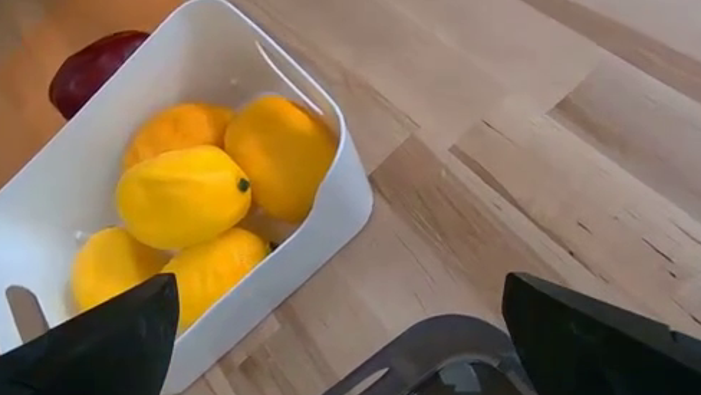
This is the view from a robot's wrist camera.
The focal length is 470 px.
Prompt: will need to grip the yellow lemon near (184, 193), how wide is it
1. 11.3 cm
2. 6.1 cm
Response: 2. 6.1 cm

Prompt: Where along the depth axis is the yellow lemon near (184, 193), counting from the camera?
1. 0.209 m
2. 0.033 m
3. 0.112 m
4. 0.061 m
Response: 1. 0.209 m

